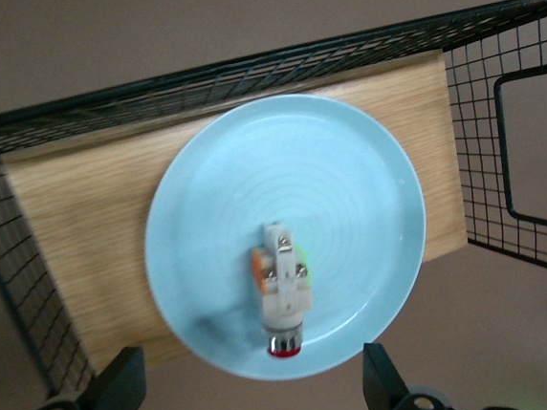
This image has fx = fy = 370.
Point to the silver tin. not visible
quick check: pixel (520,126) or pixel (50,27) closer to cam? pixel (50,27)
Can you see a light-blue plate? yes
Between pixel (185,73) and pixel (376,46), how far is it? (in cm) Number only. 9.5
Find the wooden board. Give the pixel, then the depth in cm. (76,227), 22.2 centimetres
Locate the red button with one point. (282,291)
